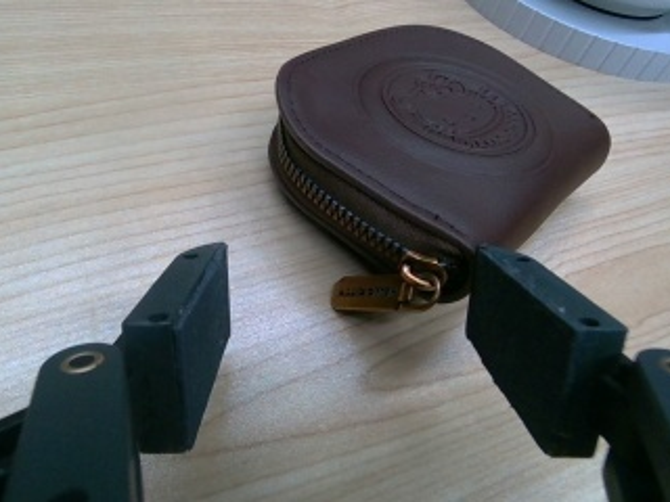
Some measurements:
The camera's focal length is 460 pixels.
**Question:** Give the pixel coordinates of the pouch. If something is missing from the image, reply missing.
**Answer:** column 447, row 130

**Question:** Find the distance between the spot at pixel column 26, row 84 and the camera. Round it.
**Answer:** 16 cm

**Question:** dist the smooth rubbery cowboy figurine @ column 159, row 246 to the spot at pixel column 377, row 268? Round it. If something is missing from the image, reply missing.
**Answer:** missing

